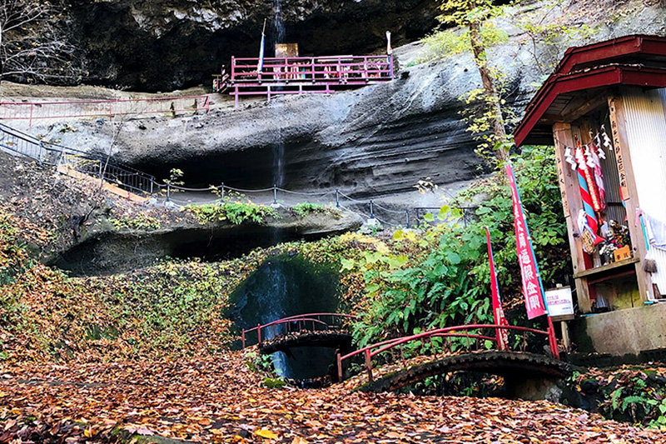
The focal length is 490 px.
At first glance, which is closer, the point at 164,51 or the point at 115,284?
the point at 115,284

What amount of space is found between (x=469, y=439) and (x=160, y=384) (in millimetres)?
7009

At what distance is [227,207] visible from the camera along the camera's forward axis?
65.4 ft

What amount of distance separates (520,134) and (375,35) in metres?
22.1

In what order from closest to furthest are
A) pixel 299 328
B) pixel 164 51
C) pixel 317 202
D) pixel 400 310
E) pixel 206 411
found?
pixel 206 411
pixel 400 310
pixel 299 328
pixel 317 202
pixel 164 51

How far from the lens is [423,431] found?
18.4ft

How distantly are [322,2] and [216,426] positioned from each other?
1027 inches

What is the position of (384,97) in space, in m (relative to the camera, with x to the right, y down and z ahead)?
(2.31, -5.64, 22.22)

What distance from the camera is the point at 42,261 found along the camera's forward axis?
15250 millimetres

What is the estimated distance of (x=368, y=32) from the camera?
2944 centimetres

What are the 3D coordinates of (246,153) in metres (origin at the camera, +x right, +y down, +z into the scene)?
(-4.15, -3.29, 23.70)

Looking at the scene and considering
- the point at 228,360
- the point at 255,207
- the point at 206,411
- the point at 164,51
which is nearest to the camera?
the point at 206,411

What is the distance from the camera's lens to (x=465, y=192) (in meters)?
11.6

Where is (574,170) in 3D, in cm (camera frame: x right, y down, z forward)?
(432, -92, 881)

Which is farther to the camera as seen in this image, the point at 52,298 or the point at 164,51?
the point at 164,51

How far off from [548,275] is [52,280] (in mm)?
13799

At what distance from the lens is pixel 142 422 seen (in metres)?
5.33

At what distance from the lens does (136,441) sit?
4500 mm

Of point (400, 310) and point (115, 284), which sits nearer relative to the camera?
point (400, 310)

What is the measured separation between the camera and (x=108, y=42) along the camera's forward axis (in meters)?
27.6

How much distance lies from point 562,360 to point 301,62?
24.6m

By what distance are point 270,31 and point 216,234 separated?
14.3m

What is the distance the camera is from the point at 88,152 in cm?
2175
